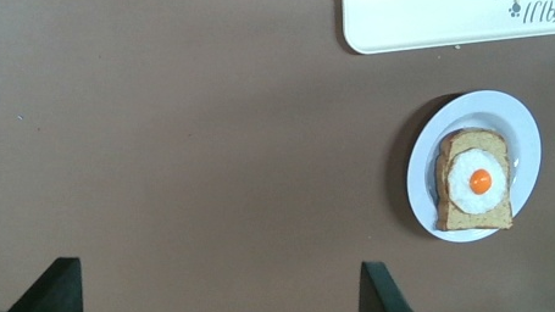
Starting from the centre of the picture, which direction leads away from the plate seen at (x=493, y=110), right or left?
(A) right (B) left
B

Suppose the image is mirrored across its horizontal midline. Is the yolk then right or left of centre?
(A) right (B) left
A

